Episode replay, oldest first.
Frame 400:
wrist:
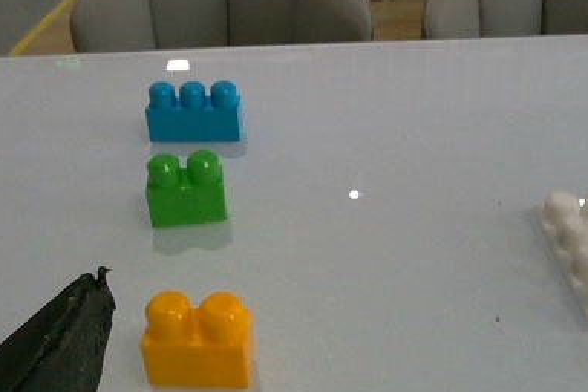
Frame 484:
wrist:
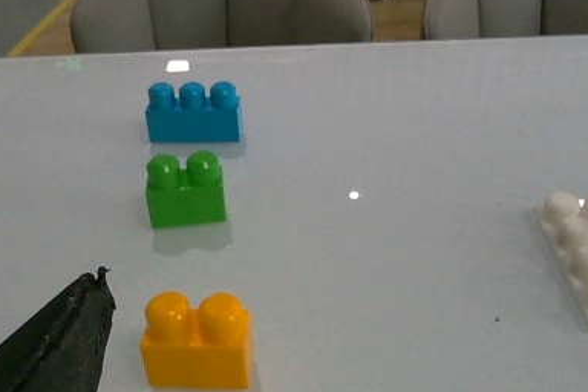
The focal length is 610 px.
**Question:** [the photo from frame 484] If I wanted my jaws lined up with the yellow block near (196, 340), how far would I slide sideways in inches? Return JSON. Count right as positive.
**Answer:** {"right_in": -2.4}

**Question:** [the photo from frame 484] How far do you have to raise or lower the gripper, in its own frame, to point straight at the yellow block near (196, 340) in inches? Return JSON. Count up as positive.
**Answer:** {"up_in": -8.7}

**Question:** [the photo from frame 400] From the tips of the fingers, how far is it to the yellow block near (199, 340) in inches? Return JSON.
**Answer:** {"value_in": 11.5}

